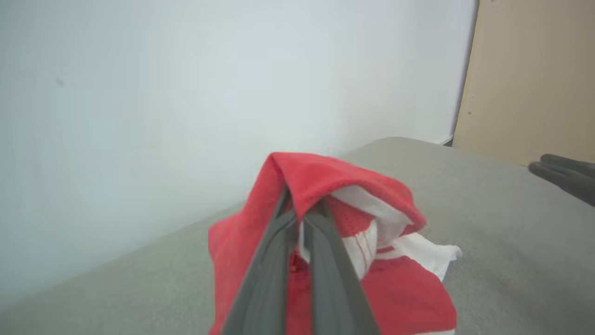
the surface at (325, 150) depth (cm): 72.8
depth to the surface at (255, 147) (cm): 58.3
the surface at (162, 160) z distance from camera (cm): 46.5
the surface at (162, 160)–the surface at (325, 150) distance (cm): 45.6
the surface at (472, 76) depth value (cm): 104.0
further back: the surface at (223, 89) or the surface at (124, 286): surface at (223, 89)
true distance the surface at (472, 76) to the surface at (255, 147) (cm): 111.6
